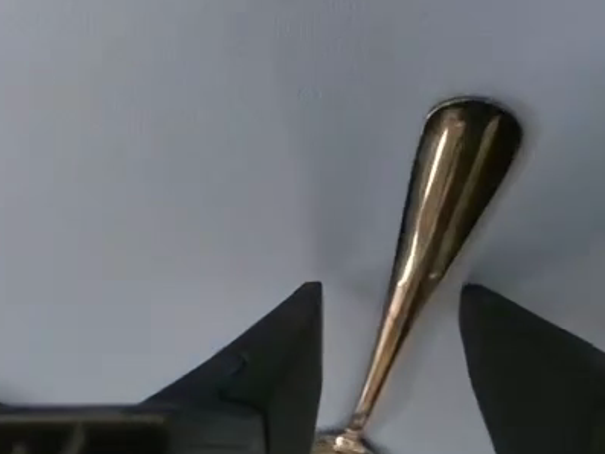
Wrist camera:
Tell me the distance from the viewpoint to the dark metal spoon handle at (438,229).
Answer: From the lens, the dark metal spoon handle at (438,229) is about 9.3 centimetres away.
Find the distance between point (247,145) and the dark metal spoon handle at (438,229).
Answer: Point (247,145) and the dark metal spoon handle at (438,229) are 4.0 centimetres apart.
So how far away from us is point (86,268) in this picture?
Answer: The distance between the lens and point (86,268) is 13.4 centimetres.
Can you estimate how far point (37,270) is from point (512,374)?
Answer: The Euclidean distance from point (512,374) to point (37,270) measures 12.3 centimetres.
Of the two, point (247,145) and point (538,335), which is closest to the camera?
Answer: Out of point (247,145) and point (538,335), closest to the camera is point (538,335).
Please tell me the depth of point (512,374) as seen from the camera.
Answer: From the lens, point (512,374) is about 7.7 centimetres away.
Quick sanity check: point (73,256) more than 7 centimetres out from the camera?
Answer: yep
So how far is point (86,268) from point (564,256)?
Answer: The direct distance between point (86,268) and point (564,256) works out to 11.6 centimetres.
